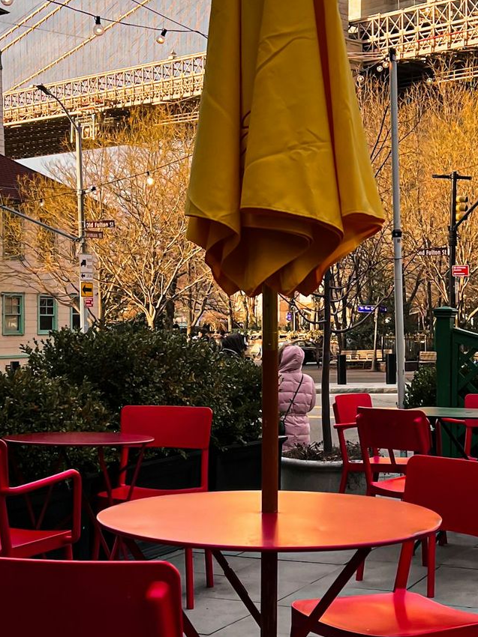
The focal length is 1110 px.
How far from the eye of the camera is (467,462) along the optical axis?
11.4 feet

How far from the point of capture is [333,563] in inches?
270

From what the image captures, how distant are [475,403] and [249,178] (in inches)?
212

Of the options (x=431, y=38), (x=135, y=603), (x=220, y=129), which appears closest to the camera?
(x=135, y=603)

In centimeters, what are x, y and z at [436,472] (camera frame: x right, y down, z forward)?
(63, 49, 353)

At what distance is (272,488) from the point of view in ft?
10.1

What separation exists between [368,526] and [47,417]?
378 cm

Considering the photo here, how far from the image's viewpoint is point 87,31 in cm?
4670

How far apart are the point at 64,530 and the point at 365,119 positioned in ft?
86.0

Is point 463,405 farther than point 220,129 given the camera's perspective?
Yes

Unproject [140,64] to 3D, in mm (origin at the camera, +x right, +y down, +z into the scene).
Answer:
(-3859, -9976, 43995)

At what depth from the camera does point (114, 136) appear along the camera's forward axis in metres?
34.8

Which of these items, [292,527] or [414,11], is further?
[414,11]

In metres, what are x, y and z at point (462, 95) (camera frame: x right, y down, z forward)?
(6.68, -6.66, 33.31)

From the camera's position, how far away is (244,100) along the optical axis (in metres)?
2.85

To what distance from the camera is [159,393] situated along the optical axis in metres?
7.72

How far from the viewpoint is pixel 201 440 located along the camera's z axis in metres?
6.08

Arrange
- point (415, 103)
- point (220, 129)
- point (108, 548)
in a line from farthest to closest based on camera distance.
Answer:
point (415, 103) → point (108, 548) → point (220, 129)

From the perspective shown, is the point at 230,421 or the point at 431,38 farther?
the point at 431,38

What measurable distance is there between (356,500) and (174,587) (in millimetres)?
1545

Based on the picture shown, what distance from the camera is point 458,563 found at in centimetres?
681

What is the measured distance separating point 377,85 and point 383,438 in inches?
1163

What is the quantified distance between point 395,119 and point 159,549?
25.2 ft
